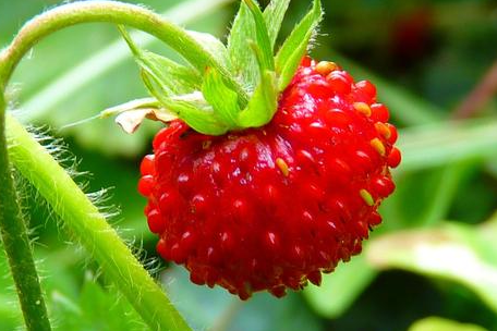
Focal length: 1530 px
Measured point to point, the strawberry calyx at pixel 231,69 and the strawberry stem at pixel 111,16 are 0.01 m apart.
